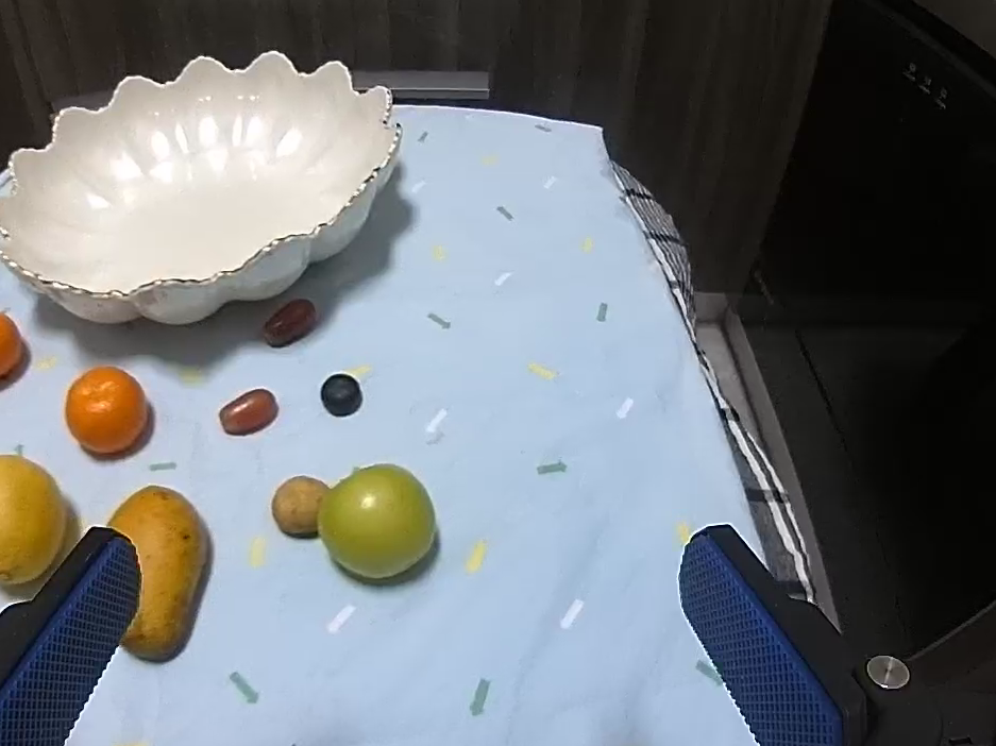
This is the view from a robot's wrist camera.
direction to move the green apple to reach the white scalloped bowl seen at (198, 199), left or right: left
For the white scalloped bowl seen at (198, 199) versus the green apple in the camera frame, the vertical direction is up.
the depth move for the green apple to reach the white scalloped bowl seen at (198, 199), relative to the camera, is farther
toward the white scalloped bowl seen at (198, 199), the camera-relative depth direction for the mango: farther
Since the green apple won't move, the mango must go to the right in the image to meet it.
